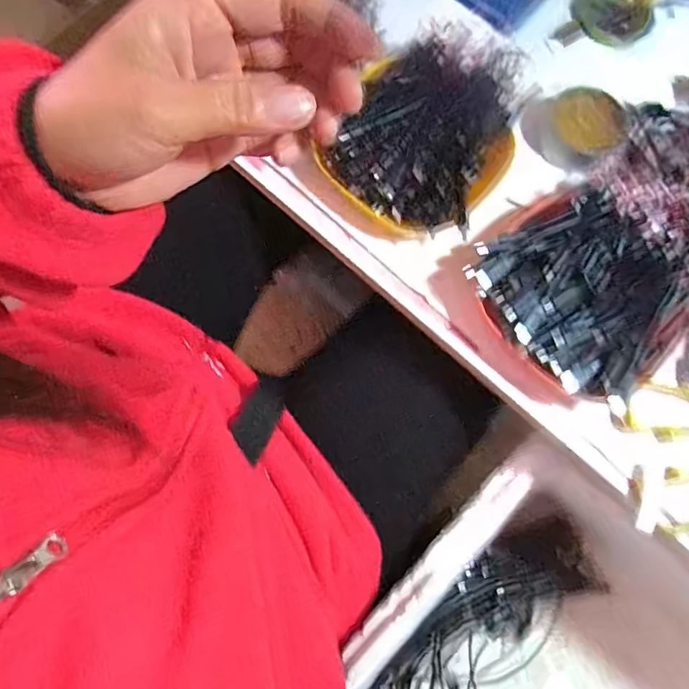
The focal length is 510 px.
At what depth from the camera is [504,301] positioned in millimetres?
351

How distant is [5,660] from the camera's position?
6.85 inches

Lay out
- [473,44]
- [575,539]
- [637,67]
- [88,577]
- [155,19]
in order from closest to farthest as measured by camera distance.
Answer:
[155,19] < [88,577] < [473,44] < [637,67] < [575,539]

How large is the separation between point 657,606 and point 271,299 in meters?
0.54

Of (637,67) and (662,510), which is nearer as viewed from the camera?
(662,510)

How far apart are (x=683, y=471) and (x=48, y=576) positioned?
39.6 centimetres

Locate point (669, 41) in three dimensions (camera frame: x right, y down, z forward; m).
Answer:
(0.292, -0.275, 0.469)

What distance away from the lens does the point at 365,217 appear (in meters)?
0.39

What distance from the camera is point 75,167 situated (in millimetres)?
195

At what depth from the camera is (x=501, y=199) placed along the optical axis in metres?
0.41

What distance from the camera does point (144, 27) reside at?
0.592 ft

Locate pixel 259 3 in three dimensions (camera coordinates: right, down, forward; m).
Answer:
(-0.033, -0.132, 0.190)

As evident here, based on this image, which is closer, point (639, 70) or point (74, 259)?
point (74, 259)

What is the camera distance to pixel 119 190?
0.718 ft

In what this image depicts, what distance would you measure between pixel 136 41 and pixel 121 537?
212 millimetres

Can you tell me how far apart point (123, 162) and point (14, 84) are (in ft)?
0.17

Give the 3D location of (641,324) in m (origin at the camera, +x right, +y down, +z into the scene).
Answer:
(0.203, -0.015, 0.363)

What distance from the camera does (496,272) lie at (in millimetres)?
351

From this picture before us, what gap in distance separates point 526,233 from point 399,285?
97 millimetres

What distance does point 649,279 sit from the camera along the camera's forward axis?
1.211 feet

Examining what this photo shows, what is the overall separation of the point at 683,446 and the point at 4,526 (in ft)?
1.38

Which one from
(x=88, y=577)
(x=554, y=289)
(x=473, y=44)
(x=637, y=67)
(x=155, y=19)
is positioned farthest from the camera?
(x=637, y=67)
